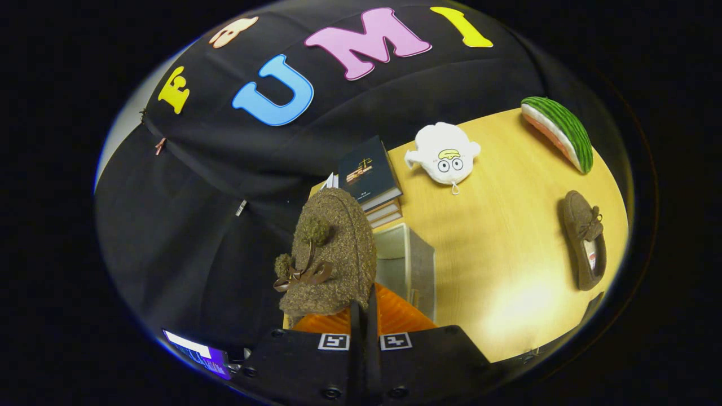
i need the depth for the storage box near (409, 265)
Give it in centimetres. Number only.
24
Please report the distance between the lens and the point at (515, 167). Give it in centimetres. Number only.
36
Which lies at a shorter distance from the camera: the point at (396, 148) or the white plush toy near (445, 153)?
white plush toy near (445, 153)
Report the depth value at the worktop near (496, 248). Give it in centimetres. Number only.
31
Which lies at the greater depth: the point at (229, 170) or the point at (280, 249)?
point at (280, 249)
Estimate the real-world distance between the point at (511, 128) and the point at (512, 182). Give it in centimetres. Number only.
26
